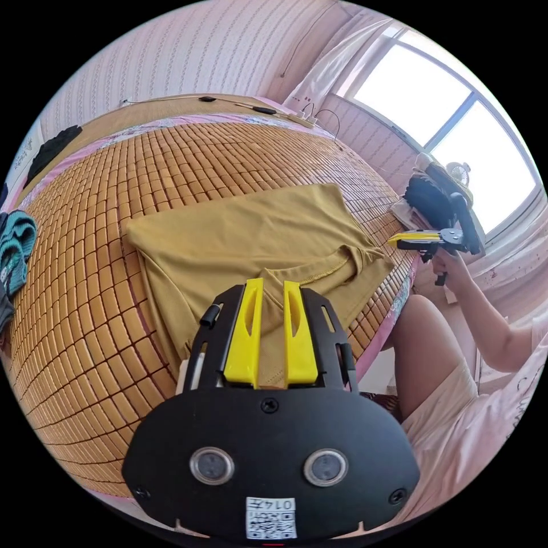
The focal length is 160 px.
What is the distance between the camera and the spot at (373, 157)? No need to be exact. 150 centimeters.
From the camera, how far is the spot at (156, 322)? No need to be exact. 21 centimeters.
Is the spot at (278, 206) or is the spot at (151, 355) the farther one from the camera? The spot at (278, 206).
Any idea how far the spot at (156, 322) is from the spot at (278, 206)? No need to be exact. 39 centimeters.
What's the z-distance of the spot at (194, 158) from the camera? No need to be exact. 41 centimeters.
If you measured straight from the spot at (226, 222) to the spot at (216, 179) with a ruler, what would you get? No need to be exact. 18 centimeters.
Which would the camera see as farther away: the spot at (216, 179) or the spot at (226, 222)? The spot at (216, 179).
